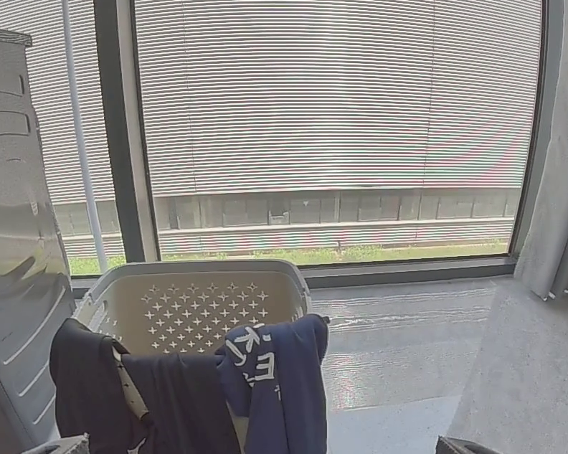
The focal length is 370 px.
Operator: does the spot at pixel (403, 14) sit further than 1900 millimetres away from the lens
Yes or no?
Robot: No.
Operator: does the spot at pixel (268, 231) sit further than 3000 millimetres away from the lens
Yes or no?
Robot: No.
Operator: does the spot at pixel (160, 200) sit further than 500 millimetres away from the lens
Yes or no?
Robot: Yes.
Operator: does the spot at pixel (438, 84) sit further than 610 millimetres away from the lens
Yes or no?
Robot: Yes.
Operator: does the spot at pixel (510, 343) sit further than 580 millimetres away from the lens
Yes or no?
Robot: Yes.
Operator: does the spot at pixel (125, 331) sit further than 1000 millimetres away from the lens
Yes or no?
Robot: No.
